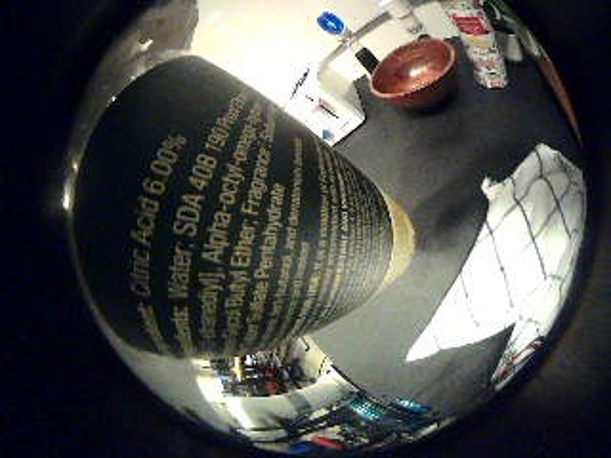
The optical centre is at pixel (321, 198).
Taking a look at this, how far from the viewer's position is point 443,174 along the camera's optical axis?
0.611 ft

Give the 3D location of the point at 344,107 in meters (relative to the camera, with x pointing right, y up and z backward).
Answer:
(0.046, 0.214, -0.323)

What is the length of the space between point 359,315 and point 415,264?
0.147m

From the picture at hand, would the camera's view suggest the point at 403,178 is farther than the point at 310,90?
No

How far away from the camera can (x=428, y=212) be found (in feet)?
0.629

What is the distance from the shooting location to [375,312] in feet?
0.641

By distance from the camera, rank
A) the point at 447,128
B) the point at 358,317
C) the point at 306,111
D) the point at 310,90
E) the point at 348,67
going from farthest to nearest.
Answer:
1. the point at 348,67
2. the point at 306,111
3. the point at 310,90
4. the point at 358,317
5. the point at 447,128

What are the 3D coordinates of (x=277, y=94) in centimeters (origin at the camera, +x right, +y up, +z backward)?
(-27.0, 55.0, -67.1)

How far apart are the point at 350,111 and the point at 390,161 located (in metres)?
0.169

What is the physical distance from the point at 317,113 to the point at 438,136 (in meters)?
0.283

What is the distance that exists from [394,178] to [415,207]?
7.2cm

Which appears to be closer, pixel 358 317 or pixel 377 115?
pixel 358 317

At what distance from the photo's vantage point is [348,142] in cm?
40.7

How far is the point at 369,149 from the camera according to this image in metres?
0.335

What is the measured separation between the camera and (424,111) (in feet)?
0.772

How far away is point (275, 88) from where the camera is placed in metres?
0.637

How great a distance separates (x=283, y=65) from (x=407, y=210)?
0.793 meters

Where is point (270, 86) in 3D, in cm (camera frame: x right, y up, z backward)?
(-30.1, 57.0, -62.0)

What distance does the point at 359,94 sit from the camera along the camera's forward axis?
435mm

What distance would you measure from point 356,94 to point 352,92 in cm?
2.1

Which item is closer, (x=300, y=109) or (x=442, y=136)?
(x=442, y=136)

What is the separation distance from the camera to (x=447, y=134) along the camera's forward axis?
191 mm

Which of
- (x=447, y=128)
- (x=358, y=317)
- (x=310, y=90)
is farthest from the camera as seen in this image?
(x=310, y=90)
